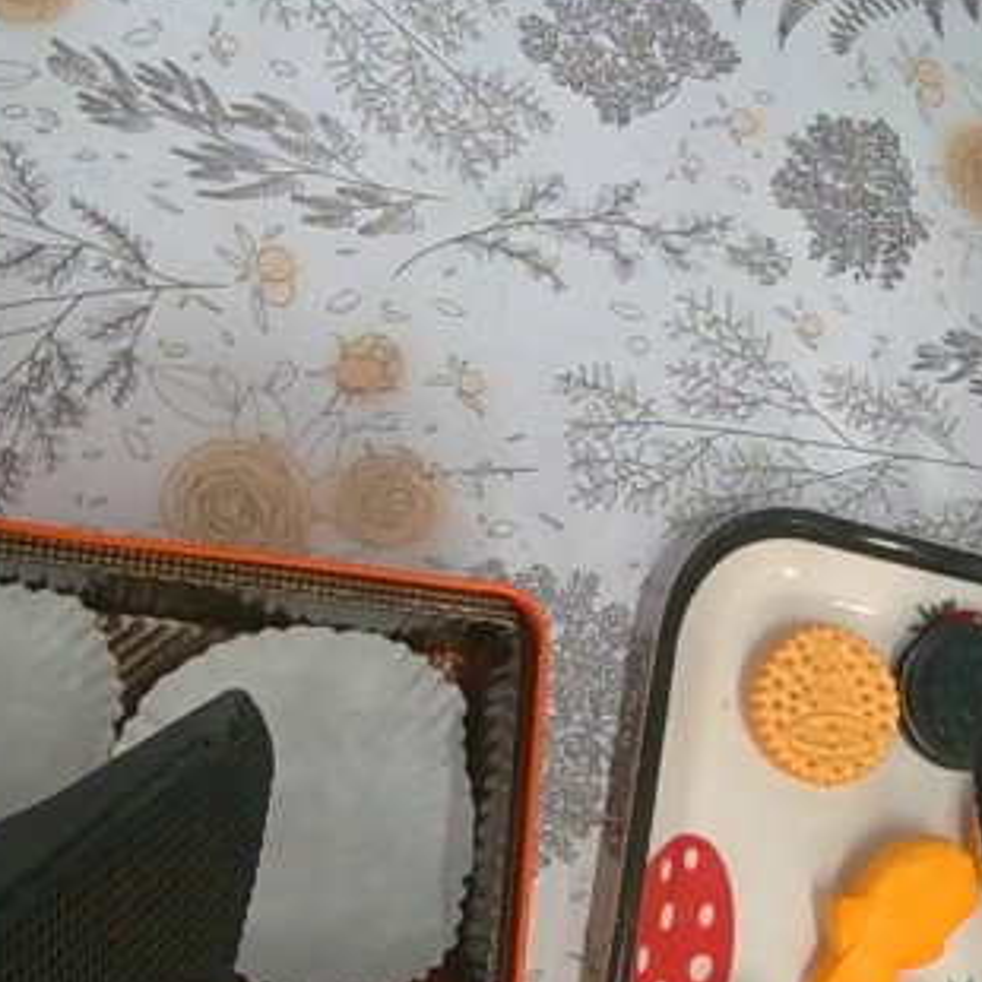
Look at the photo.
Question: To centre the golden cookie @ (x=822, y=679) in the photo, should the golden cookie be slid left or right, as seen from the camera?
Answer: Left.

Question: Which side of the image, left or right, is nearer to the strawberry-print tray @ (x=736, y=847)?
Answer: Right.

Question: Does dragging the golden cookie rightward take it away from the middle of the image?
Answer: Yes.

